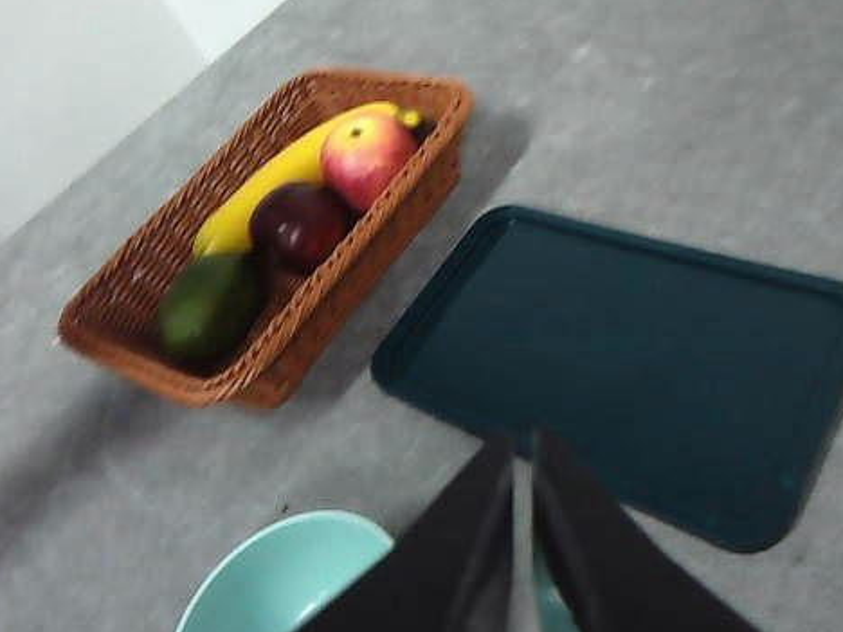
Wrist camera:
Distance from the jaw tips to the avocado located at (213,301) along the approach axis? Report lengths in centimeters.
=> About 37.4 centimeters.
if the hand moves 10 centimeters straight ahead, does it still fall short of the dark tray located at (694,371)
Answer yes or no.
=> yes
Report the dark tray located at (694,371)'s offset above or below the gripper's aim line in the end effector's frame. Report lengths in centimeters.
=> The up/down offset of the dark tray located at (694,371) from the tool axis, in the gripper frame, is 14.4 centimeters down.
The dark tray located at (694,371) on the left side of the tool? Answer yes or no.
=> no
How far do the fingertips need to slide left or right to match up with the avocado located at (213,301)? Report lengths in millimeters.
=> 196 millimeters left to line up with the avocado located at (213,301).
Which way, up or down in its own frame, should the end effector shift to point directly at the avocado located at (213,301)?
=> For pointing at the avocado located at (213,301), the required vertical shift in gripper coordinates is down.
